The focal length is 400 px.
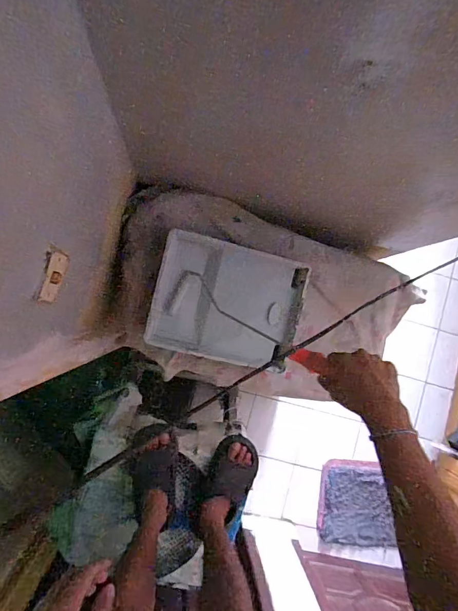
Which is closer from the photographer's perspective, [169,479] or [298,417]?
[169,479]

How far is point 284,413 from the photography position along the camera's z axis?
1.97m

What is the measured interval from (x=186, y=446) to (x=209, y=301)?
0.39 metres

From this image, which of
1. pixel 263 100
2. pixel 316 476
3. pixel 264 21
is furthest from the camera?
pixel 316 476

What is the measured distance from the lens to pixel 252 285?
964 millimetres

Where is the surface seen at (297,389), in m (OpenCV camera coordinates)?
(0.168, 0.207, 0.987)

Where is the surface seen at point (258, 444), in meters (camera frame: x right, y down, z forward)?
(0.143, 0.684, 1.967)

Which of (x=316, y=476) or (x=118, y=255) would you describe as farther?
(x=316, y=476)

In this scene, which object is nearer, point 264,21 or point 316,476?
point 264,21

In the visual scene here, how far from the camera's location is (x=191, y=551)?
96.0 cm

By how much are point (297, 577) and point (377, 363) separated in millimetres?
1416

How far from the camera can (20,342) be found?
0.58 metres

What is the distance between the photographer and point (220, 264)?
955 mm

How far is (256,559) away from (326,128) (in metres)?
1.57

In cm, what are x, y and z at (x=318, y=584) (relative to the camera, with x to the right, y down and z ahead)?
(36.4, 113.8, 163.2)

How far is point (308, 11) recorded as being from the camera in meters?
0.76

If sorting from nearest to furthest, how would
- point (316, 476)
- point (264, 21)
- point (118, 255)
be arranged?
point (264, 21) < point (118, 255) < point (316, 476)

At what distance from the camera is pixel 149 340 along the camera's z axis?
36.76 inches

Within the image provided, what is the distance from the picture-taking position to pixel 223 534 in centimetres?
96.5

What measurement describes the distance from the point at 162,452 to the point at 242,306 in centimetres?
43.2

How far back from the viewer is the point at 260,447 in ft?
6.40

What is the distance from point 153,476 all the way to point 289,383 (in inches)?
16.40

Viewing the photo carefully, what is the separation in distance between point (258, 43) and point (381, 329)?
0.72 meters
